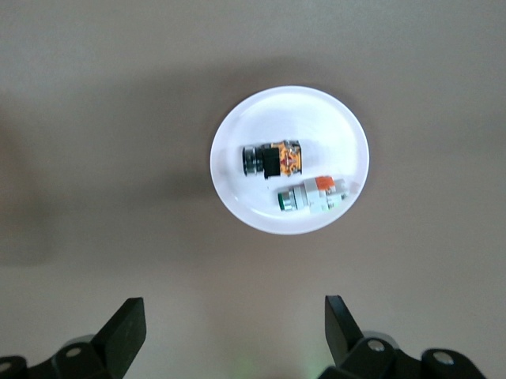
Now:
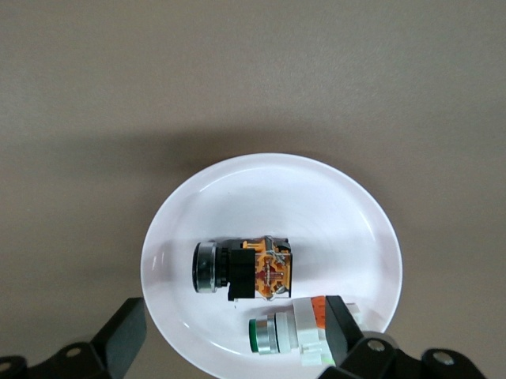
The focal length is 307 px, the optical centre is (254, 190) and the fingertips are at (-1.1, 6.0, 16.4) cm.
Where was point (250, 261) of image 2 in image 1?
[276, 155]
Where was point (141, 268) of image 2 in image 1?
[211, 165]
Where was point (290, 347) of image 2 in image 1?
[303, 205]
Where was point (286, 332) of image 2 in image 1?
[300, 196]
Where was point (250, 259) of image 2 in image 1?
[276, 154]
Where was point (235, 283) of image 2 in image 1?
[268, 168]
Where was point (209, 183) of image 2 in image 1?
[247, 109]
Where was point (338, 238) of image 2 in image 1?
[331, 138]
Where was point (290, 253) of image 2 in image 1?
[300, 147]
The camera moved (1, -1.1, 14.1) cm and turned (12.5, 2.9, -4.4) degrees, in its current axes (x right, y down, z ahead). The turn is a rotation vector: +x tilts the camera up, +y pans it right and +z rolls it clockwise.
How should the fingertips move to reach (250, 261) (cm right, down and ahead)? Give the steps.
Match in image 1: (276, 155)
Lens distortion: small
Corrected for the turn = (276, 155) rotated by (-12.5, -2.9, 4.4) degrees = (260, 223)
Shift in y = 223 - 261 = -38 px
Pixels from centre = 223 - 190 = 33 px
Depth = (focal length * move down - pixels from centre * move ahead) / shift = (307 * (-1.1) - 33 * 14.1) / (-38) = (-337.7 - 465.3) / (-38) = -803 / (-38) = 21.1 cm
Right of the camera = (x - centre x) * depth / focal length = (250 - 254) * 21.1 / 307 = -0.3 cm
Down from the camera = (y - centre y) * depth / focal length = (261 - 190) * 21.1 / 307 = 4.9 cm
From the fingertips = (right, down, depth) - fingertips = (-0.3, 4.9, 21.1) - (-1.1, 6.0, 16.4) = (0.8, -1.1, 4.7) cm
Is that point where the fingertips would close? no
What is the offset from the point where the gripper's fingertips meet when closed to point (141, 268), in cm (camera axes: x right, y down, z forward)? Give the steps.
Match in image 1: (211, 165)
Lens distortion: small
Corrected for the turn = (211, 165) rotated by (-12.5, -2.9, 4.4) degrees = (194, 228)
Shift in x = 194 - 141 = 53 px
Pixels from centre = 194 - 254 = -60 px
Depth = (focal length * move right - pixels from centre * move ahead) / shift = (307 * 1 - (-60) * 14.1) / 53 = (307 - (-846)) / 53 = 1153 / 53 = 21.8 cm
Right of the camera = (x - centre x) * depth / focal length = (141 - 254) * 21.8 / 307 = -8.0 cm
Down from the camera = (y - centre y) * depth / focal length = (268 - 190) * 21.8 / 307 = 5.5 cm
From the fingertips = (right, down, depth) - fingertips = (-8.0, 5.5, 21.8) - (-1.1, 6.0, 16.4) = (-6.9, -0.5, 5.4) cm
Is that point where the fingertips would close? no
